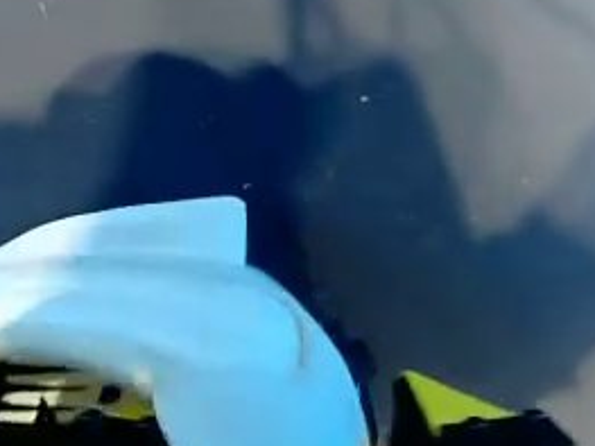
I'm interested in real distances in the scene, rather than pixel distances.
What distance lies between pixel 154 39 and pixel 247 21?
3.2 cm

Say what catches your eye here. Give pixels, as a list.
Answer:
- heel wall (240, 345)

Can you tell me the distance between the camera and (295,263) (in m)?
0.164

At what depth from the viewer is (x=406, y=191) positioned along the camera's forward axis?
6.63 inches

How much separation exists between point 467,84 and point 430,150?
1.19 inches

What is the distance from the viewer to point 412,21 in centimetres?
16.1

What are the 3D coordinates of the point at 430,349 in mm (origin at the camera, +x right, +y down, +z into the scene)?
(52, 50, 178)

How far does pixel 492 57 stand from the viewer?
0.169m

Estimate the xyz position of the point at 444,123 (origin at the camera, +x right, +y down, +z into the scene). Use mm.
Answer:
(54, -36, 168)

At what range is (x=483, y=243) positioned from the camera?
177mm

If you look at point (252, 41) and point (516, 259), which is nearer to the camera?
point (252, 41)

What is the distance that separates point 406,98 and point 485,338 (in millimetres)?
102

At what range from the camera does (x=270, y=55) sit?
15.4 centimetres

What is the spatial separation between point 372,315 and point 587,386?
0.130 metres

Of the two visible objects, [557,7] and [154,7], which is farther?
[557,7]

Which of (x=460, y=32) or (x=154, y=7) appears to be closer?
(x=154, y=7)

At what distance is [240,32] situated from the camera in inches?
5.94

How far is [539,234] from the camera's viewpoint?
0.182 m
